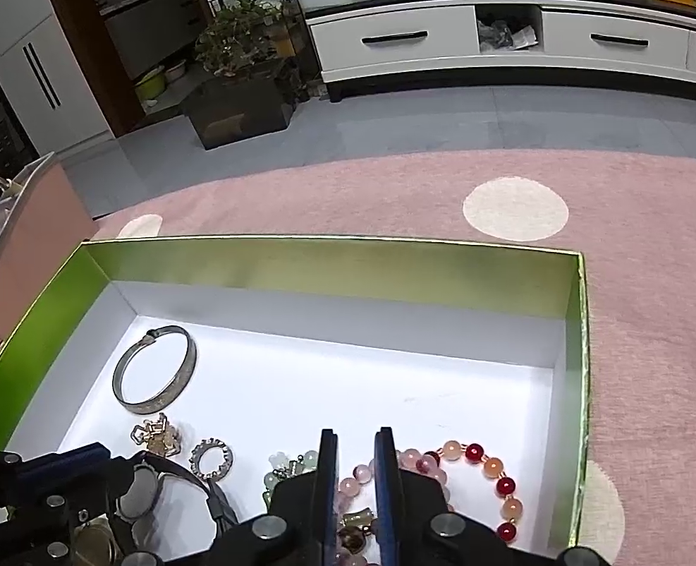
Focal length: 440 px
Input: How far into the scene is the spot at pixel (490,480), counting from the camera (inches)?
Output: 6.1 inches or so.
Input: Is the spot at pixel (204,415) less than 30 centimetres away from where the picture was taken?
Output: Yes
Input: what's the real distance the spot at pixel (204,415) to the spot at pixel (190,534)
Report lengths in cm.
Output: Approximately 6.5 centimetres.
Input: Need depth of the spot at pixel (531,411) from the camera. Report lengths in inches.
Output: It's 6.8 inches away.
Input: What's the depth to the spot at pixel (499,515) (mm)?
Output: Approximately 144 millimetres.
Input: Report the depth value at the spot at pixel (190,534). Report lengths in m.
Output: 0.166 metres from the camera.
